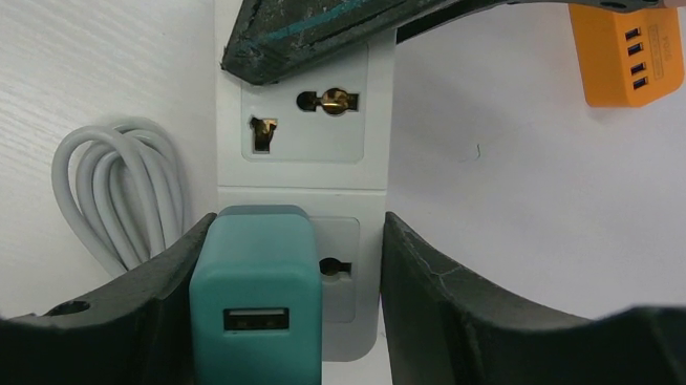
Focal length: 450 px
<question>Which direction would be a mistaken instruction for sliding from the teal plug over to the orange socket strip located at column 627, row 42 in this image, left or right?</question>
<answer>Left</answer>
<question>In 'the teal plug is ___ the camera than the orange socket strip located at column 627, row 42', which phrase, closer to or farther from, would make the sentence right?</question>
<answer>Closer to</answer>
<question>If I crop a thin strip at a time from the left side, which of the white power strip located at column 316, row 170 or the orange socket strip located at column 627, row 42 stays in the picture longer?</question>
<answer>The orange socket strip</answer>
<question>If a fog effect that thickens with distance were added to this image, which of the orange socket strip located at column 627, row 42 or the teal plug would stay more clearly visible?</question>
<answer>The teal plug</answer>
